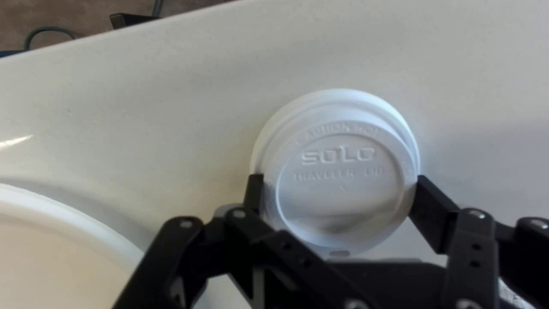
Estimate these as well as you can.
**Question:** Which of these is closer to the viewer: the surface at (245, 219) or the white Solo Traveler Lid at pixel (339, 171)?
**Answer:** The surface at (245, 219) is closer to the camera.

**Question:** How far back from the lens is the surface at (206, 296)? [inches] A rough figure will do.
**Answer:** 8 inches.

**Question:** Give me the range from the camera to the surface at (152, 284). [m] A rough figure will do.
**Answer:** I'd estimate 0.08 metres.

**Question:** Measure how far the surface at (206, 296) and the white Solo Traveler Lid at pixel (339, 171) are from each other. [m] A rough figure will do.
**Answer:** Estimated: 0.12 metres.

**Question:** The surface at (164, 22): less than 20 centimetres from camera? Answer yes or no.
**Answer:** yes

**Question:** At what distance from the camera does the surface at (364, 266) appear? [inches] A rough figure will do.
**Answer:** I'd say 4 inches.

